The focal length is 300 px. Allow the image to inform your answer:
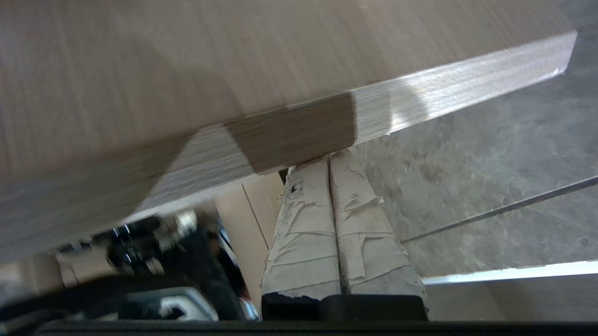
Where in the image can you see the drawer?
(420, 95)

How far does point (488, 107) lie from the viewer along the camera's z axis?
0.944 ft
